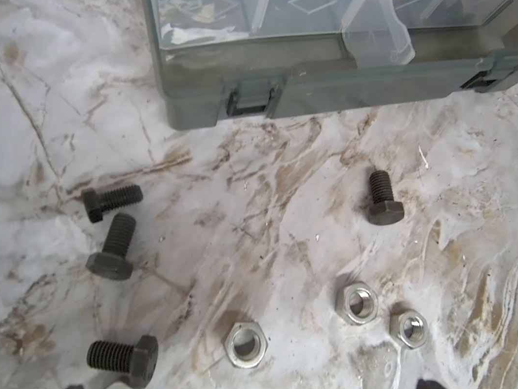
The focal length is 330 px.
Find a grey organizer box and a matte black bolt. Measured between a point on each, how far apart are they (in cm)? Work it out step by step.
Grey organizer box: pixel (290, 28), depth ≈ 24.5 cm
Matte black bolt: pixel (387, 211), depth ≈ 21.5 cm
Gap in the image plane ≈ 14.1 cm
Depth gap = 24.5 - 21.5 = 3.0 cm
Total distance = √(gap in the image plane² + depth gap²) = √(14.1² + 3.0²) = 14.4 cm
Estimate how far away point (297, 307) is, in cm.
21.2
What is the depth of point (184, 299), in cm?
19.9
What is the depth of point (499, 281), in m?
0.246
